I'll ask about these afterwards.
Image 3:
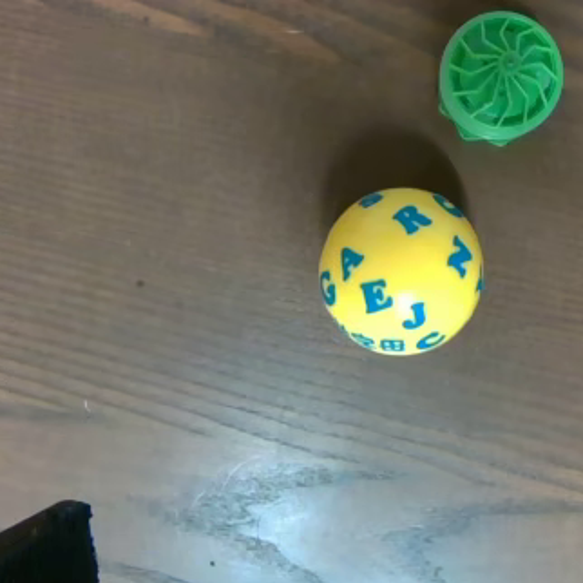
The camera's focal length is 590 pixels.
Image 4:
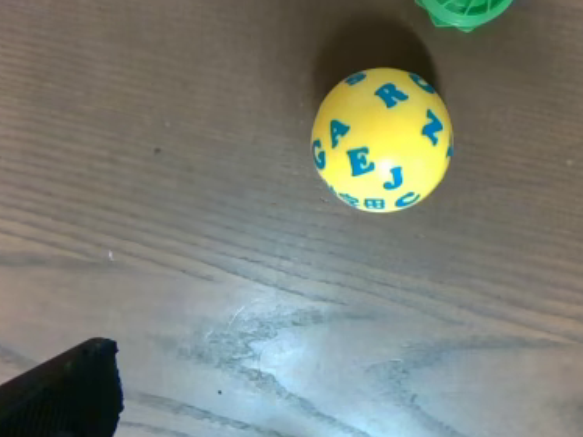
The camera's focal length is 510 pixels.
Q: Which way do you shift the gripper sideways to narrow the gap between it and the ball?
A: right
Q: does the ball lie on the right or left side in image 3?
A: right
